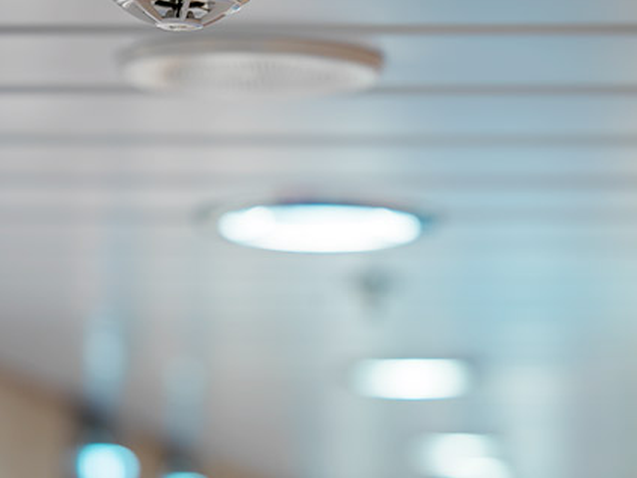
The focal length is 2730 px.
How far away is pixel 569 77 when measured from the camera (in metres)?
4.22

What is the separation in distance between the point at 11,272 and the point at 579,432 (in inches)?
309

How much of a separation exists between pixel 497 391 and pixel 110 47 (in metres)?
7.55

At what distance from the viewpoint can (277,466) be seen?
60.4 feet

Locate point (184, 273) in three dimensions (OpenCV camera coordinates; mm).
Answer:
(-340, 88, 6947)

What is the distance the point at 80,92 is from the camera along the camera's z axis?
4379mm

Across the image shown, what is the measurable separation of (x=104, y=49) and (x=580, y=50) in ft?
2.28

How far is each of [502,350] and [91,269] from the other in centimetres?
280

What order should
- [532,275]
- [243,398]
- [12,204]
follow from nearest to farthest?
[12,204]
[532,275]
[243,398]

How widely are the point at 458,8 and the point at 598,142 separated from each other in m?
1.25

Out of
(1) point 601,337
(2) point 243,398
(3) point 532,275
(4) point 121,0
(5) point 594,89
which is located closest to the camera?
(4) point 121,0

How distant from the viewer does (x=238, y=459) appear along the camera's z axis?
17377 mm

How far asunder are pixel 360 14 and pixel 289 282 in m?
3.49

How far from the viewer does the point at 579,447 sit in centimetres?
1601

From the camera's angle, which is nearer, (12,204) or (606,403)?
(12,204)

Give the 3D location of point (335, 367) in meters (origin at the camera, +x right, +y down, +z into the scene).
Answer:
(0.06, 0.47, 10.01)

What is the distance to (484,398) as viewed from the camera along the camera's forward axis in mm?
11859

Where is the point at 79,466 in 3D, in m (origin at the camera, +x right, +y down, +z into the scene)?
(-1.12, 1.07, 12.85)

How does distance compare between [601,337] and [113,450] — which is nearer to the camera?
[601,337]

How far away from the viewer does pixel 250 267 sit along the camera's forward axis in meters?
6.79

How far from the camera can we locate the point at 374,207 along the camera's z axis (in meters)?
5.70

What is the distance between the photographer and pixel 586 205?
18.5 ft

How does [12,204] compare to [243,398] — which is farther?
[243,398]
